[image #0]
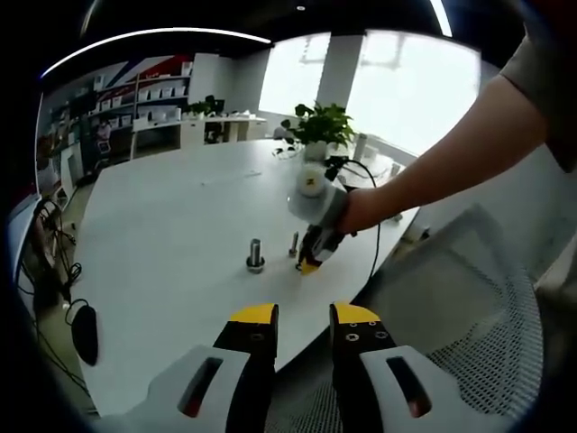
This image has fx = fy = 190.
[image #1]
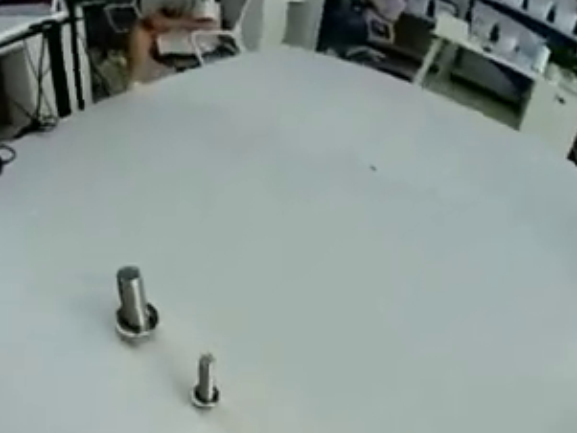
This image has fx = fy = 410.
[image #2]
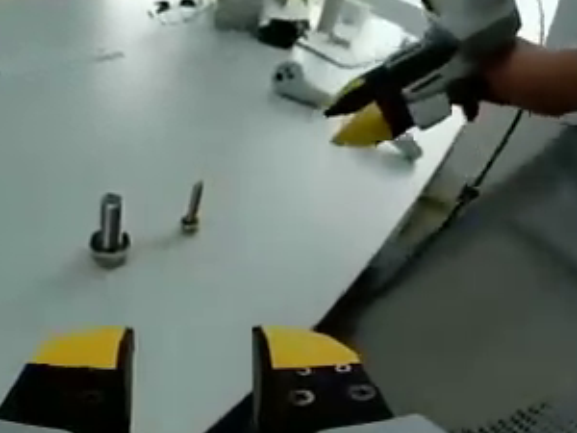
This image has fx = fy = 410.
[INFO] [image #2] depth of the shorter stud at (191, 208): 39.2 centimeters
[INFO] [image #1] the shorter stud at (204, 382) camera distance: 24.6 centimeters
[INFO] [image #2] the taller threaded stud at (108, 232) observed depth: 31.7 centimeters
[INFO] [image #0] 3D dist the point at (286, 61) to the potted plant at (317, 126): 364.5 centimeters
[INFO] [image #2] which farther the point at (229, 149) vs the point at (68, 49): the point at (68, 49)
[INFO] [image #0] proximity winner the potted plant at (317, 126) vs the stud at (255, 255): the stud
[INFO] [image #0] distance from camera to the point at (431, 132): 189.8 centimeters
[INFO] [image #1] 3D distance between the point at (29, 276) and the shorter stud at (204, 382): 22.4 centimeters
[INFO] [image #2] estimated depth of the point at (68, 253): 32.9 centimeters
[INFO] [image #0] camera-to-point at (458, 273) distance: 22.1 centimeters
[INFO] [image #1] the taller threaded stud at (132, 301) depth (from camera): 28.1 centimeters
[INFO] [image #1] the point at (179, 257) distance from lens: 39.0 centimeters
